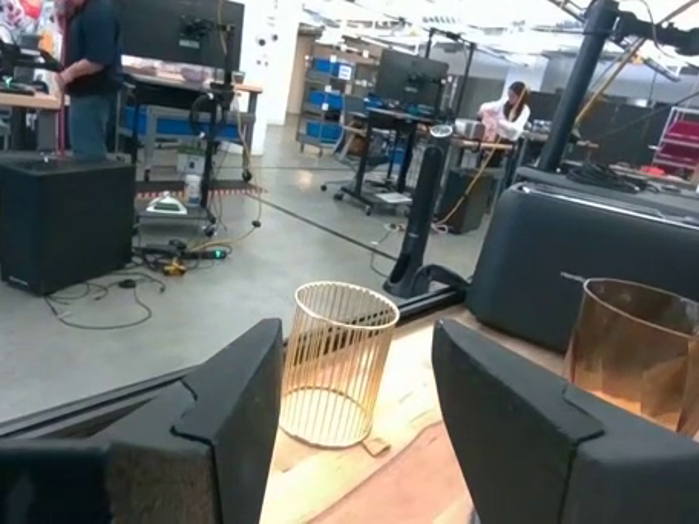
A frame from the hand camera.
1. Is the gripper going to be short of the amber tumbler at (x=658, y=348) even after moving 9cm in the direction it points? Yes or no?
yes
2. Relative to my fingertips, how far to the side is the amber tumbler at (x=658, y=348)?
Best guess: 17.5cm to the right.
